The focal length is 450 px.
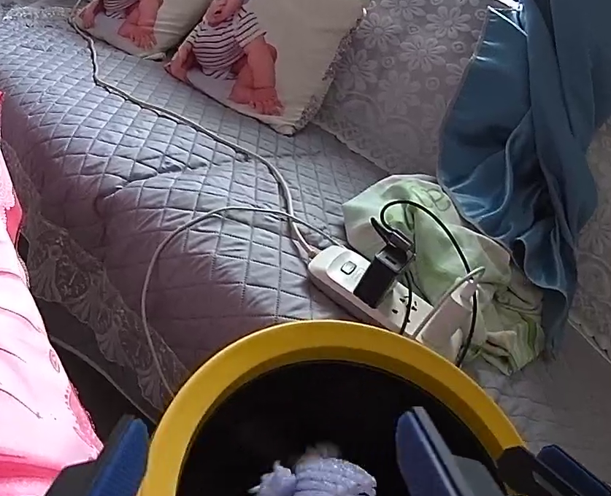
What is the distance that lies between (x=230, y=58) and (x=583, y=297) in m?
0.861

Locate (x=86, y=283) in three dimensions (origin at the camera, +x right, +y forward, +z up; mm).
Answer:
(-302, 568, -43)

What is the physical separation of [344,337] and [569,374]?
0.512m

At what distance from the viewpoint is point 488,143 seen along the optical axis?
743 millimetres

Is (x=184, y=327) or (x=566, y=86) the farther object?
(x=566, y=86)

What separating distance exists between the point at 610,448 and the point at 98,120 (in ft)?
3.042

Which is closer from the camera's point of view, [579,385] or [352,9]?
[579,385]

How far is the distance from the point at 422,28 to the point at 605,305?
69.2 centimetres

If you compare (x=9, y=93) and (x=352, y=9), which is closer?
(x=9, y=93)

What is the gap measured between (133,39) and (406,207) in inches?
32.83

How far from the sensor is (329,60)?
0.885m

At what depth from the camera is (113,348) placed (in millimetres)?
558

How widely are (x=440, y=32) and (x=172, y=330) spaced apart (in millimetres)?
830

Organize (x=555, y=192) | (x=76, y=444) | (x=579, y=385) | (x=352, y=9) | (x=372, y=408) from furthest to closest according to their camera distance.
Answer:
(x=352, y=9), (x=555, y=192), (x=579, y=385), (x=372, y=408), (x=76, y=444)

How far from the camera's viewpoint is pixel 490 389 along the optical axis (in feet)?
1.605

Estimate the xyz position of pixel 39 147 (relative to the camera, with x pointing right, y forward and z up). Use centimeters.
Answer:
(-39.0, 57.5, 16.2)

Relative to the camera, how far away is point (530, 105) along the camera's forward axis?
2.296 ft

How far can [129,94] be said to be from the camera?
753 millimetres

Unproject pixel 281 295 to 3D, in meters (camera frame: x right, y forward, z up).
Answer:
(-0.025, 0.471, -0.049)

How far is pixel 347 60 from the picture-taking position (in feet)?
3.124

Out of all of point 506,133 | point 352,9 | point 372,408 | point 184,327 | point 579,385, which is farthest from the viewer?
point 352,9

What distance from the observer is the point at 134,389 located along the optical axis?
0.555 meters

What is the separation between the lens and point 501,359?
1.771ft
